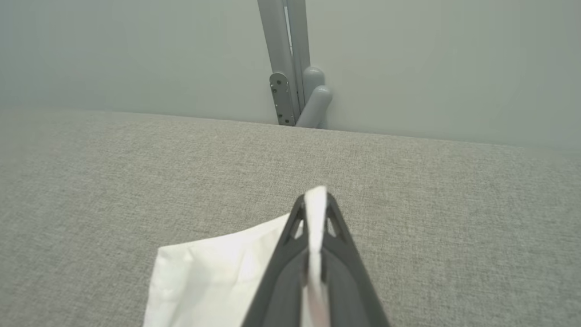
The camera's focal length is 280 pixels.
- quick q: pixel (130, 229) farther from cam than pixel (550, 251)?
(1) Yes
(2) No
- 1
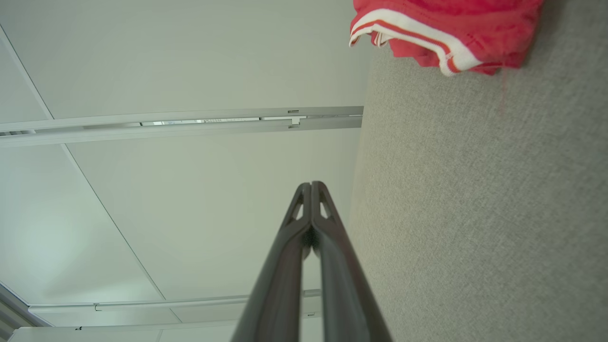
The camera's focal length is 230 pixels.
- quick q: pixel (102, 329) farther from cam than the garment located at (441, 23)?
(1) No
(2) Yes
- 2
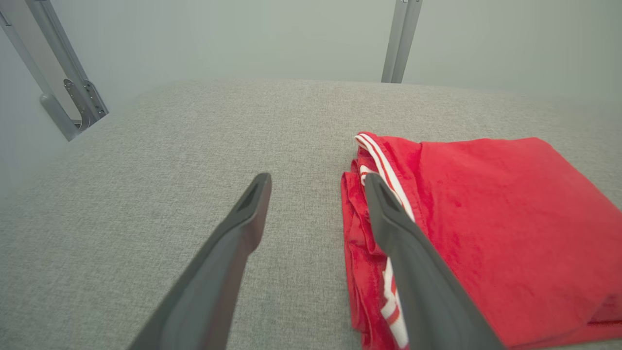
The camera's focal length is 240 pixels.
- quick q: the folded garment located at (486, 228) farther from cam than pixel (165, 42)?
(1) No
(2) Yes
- 1
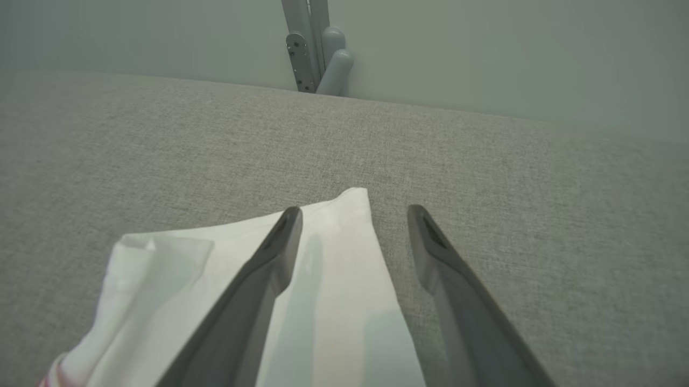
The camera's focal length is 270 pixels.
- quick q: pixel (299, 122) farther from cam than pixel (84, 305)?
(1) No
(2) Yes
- 2
